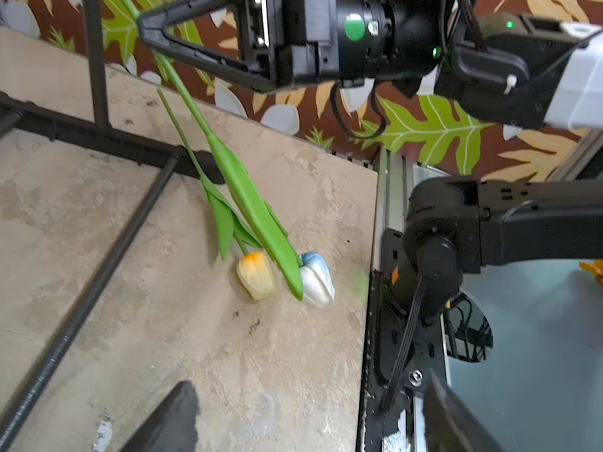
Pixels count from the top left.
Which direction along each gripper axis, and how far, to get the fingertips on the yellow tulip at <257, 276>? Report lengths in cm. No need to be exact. left by 6 centimetres, then down by 14 centimetres, then forward by 23 centimetres
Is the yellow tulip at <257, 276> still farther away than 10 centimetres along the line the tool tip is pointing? yes
